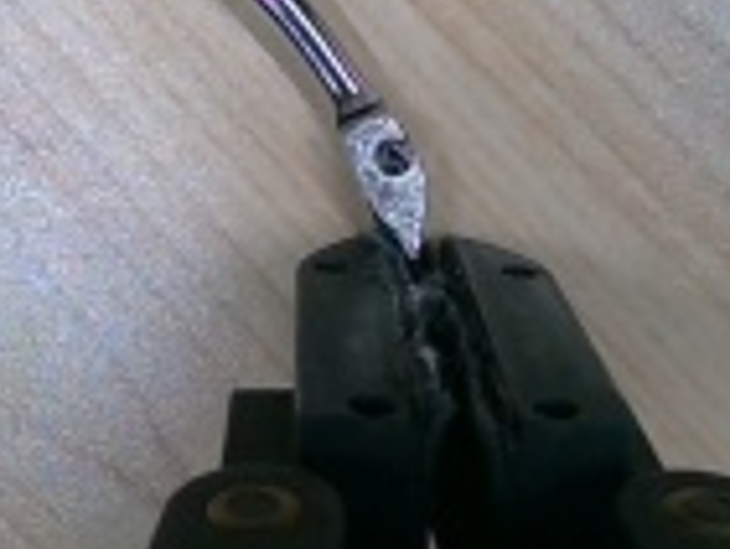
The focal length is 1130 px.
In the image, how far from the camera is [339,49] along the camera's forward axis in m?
0.104

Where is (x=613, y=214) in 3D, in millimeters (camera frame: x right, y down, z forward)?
(24, -6, 109)

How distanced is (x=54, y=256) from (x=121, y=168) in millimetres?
11

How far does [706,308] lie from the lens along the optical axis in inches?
4.38

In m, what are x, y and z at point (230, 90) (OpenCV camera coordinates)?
(-0.013, -0.017, 0.106)

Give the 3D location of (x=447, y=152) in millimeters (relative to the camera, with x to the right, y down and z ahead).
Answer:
(8, -12, 107)

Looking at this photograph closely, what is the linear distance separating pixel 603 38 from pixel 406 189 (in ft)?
0.074

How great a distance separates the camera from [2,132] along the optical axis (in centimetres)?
10.6

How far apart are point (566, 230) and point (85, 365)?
4.9cm

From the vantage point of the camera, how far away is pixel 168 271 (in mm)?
109

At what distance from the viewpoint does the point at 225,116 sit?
10.7 cm

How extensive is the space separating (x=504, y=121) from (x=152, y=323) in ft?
0.129

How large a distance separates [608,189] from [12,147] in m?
0.057

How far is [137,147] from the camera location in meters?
0.107

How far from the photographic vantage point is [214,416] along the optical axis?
11.3 centimetres

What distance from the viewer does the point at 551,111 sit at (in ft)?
0.349

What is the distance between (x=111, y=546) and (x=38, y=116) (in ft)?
0.146

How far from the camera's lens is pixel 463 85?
0.106 m
